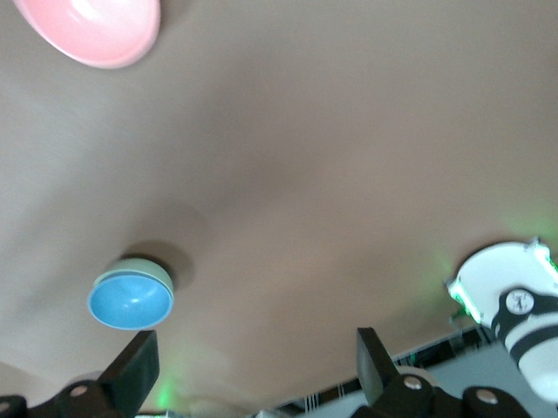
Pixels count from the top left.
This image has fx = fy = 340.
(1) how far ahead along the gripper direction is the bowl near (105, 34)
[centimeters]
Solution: 24.8 cm
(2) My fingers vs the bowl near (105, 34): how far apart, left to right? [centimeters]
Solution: left by 18.7 cm
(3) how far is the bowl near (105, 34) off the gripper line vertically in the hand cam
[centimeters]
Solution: up by 23.4 cm
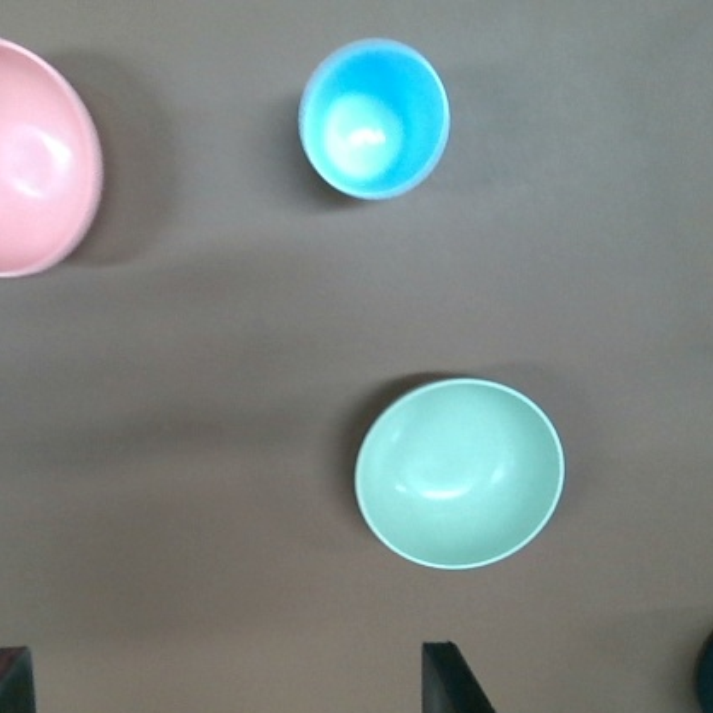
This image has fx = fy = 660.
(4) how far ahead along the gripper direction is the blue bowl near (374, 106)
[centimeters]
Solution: 27.5 cm
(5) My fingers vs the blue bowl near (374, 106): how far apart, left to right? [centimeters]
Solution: right by 7.7 cm
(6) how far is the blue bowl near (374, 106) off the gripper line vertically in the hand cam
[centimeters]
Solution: up by 22.1 cm
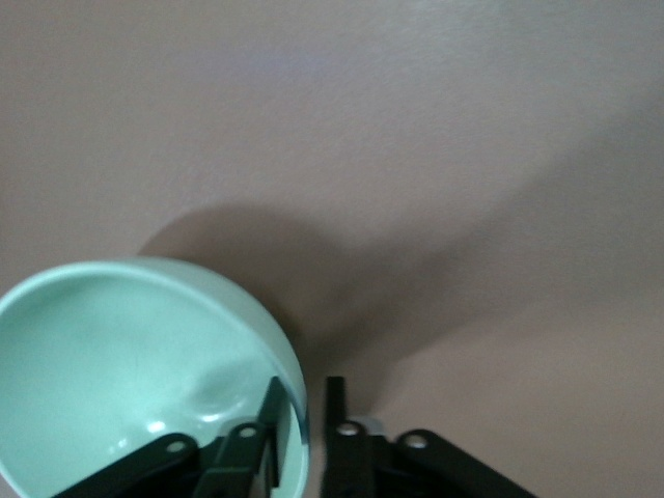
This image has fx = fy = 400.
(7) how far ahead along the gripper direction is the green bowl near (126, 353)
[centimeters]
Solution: 2.4 cm
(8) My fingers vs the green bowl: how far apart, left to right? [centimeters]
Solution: left by 8.6 cm
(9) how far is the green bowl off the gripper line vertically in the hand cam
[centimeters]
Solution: up by 0.9 cm
